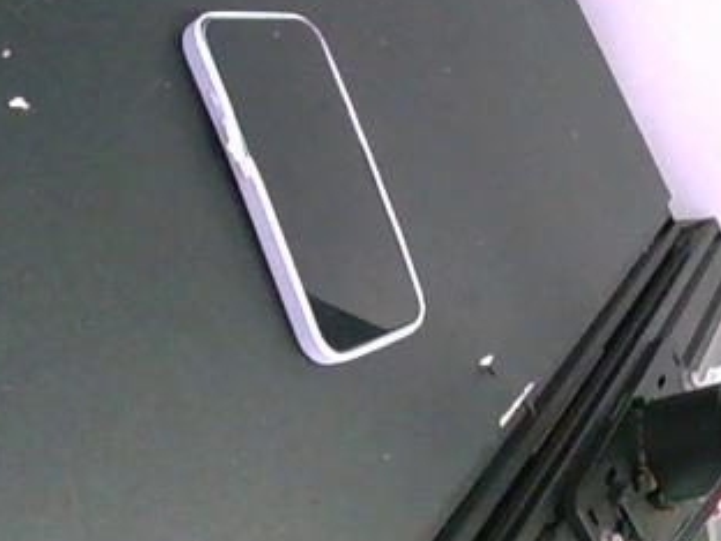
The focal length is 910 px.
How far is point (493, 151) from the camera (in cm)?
53.1
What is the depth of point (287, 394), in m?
0.355
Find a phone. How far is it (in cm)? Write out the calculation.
Position in the image: (269, 82)
Edge pixels: (242, 11), (374, 349)
Size in the image = √((374 − 242)² + (349 − 11)²) = 363 px
Physical size ≈ 15.2 cm
Depth = focal length × physical size / size in the image = 910 × 15.2 / 363 = 38.1 cm
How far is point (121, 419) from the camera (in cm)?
29.7
